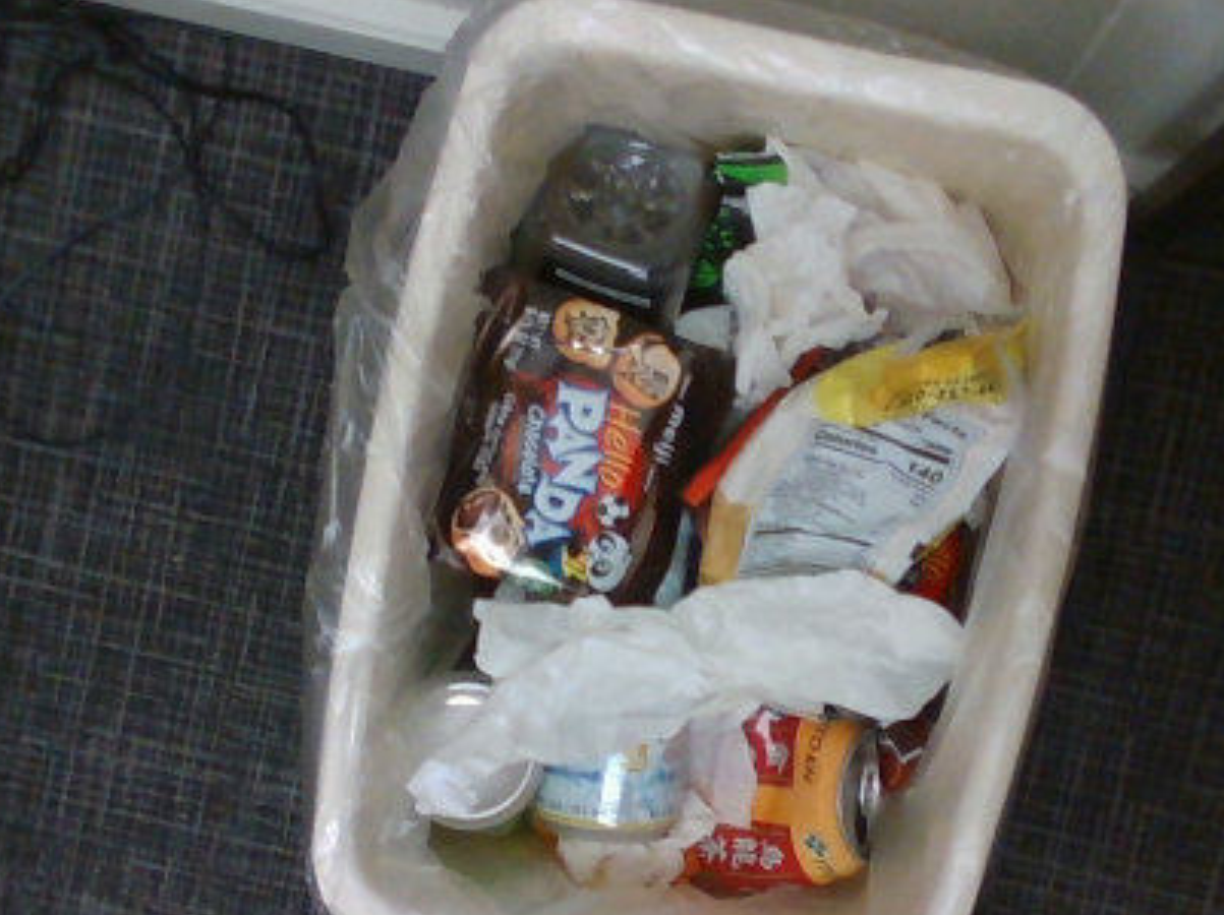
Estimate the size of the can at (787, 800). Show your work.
True size ~ 7.1 cm
Opposite edges: (777, 887), (797, 717)
Size in the image = sqrt((797 - 777)**2 + (887 - 717)**2) = 171 px
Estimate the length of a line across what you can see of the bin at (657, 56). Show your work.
True size ~ 25.3 cm
Opposite edges: (330, 446), (1062, 583)
Size in the image = sqrt((1062 - 330)**2 + (583 - 446)**2) = 745 px
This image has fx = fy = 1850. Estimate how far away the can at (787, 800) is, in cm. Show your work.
Depth = focal length * true size / size in the image = 1850 * 7.1 / 171 = 76.8 cm
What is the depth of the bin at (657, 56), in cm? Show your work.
Depth = focal length * true size / size in the image = 1850 * 25.3 / 745 = 62.8 cm
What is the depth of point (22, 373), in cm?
103.6
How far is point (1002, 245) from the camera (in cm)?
68.1
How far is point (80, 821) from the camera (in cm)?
105.4
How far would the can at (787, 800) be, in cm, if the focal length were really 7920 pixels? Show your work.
Depth = focal length * true size / size in the image = 7920 * 7.1 / 171 = 328.8 cm
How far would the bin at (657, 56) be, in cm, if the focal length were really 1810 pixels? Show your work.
Depth = focal length * true size / size in the image = 1810 * 25.3 / 745 = 61.5 cm
